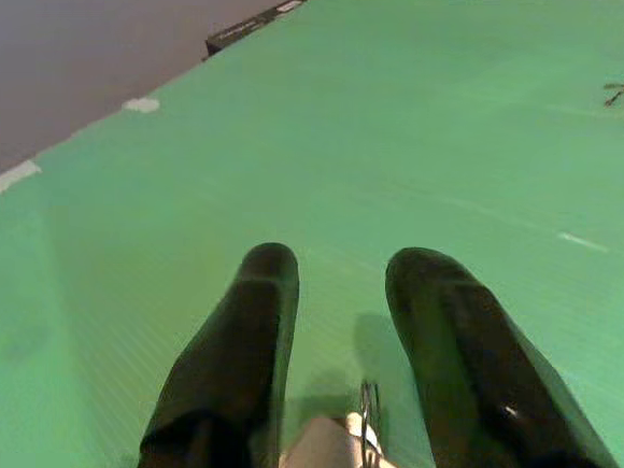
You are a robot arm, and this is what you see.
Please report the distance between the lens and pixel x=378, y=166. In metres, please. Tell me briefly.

Measured from the camera, pixel x=378, y=166 is 0.224 meters away.

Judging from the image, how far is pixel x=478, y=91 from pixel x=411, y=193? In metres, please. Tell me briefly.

The straight-line distance between pixel x=478, y=91 and pixel x=411, y=193 is 0.095 meters.

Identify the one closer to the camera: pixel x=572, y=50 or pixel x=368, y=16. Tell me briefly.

Of pixel x=572, y=50 and pixel x=368, y=16, the shallower in depth is pixel x=572, y=50.

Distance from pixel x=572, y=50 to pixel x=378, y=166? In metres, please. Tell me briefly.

Between pixel x=378, y=166 and pixel x=572, y=50, the distance is 0.149 meters.

